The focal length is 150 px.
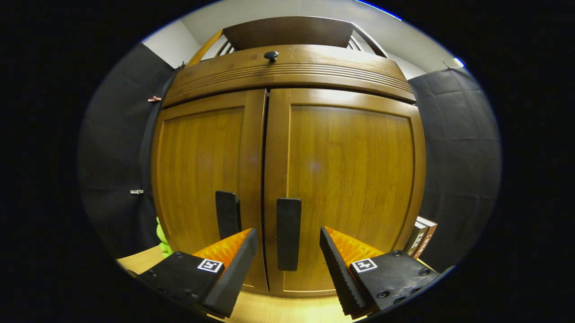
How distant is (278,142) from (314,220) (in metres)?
0.14

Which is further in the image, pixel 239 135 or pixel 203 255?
pixel 239 135

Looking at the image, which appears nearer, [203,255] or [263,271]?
[203,255]

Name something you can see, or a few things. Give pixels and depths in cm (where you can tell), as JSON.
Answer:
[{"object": "small round knob", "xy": [271, 55]}, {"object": "wooden shoe cabinet", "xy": [287, 71], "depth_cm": 20.1}, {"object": "dark upright handle", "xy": [288, 233], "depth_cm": 17.0}]

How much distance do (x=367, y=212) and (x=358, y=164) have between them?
0.285 feet

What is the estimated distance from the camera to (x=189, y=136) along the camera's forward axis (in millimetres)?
212

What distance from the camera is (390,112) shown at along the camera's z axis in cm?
18.0

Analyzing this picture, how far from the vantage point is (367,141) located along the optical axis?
18.6 centimetres

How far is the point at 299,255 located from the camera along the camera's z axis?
0.20 m

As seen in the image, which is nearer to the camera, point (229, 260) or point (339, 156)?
point (229, 260)

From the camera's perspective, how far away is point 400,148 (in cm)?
18.1

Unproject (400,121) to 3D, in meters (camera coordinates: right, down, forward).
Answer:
(0.189, -0.084, 0.180)

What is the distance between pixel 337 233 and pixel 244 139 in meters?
0.19

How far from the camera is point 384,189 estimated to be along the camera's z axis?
18.4 centimetres

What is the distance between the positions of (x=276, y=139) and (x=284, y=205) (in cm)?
10.1

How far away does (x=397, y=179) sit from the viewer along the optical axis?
0.18 m

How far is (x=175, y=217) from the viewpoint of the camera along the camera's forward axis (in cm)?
21.6

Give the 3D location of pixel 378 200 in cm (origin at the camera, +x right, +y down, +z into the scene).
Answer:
(13.9, 6.2, 18.5)
